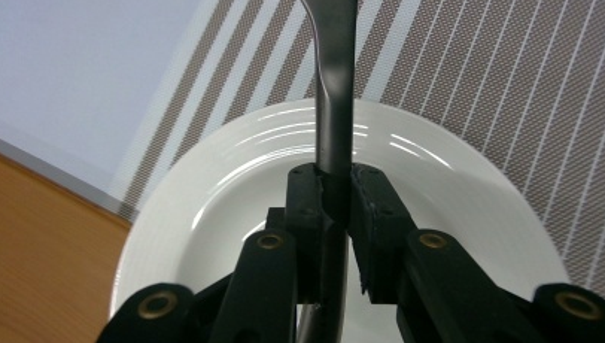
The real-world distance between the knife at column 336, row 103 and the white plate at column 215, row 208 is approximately 12 centimeters.
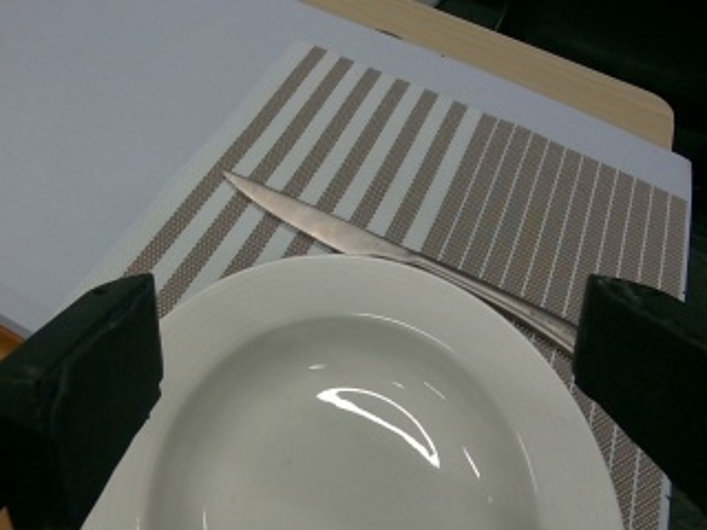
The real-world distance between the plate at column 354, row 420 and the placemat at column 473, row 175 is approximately 18 centimeters.
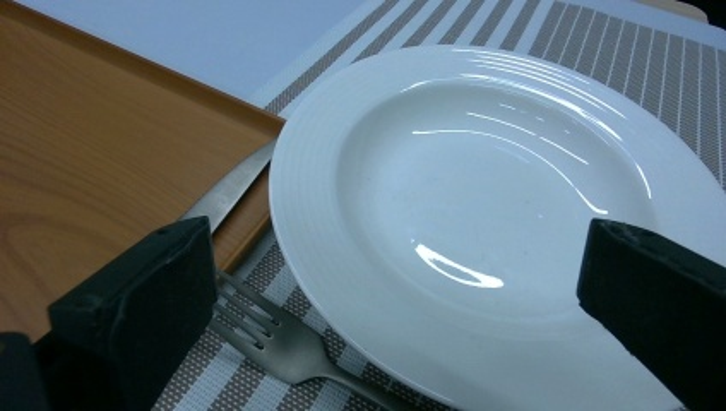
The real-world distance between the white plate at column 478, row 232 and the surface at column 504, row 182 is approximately 4 centimeters.
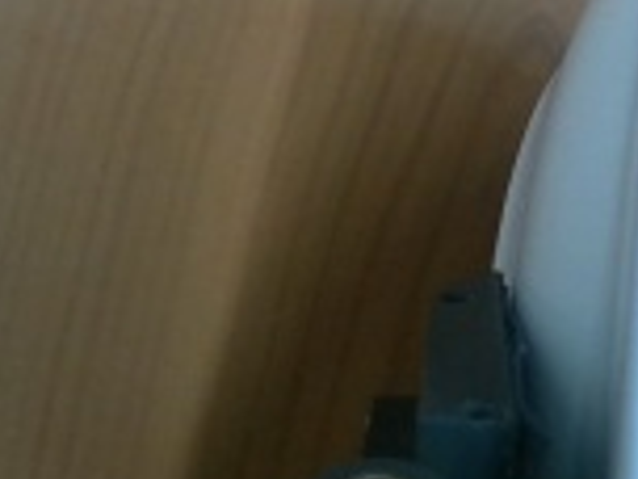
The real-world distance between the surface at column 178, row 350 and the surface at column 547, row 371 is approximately 7 centimeters.
